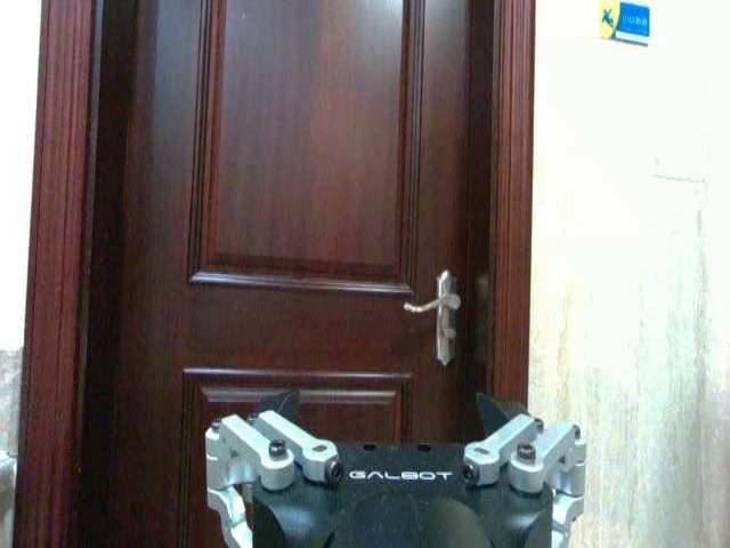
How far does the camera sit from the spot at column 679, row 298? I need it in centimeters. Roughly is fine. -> 78
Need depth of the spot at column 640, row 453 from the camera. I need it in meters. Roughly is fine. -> 0.75
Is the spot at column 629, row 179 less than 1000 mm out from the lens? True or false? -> True
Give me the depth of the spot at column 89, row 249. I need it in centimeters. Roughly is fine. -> 59
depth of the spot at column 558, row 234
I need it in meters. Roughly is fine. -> 0.73
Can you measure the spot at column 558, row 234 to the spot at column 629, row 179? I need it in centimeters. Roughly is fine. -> 19
